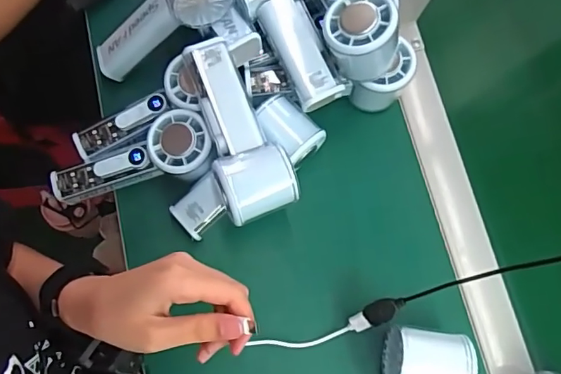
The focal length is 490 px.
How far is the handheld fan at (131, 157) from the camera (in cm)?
45.4
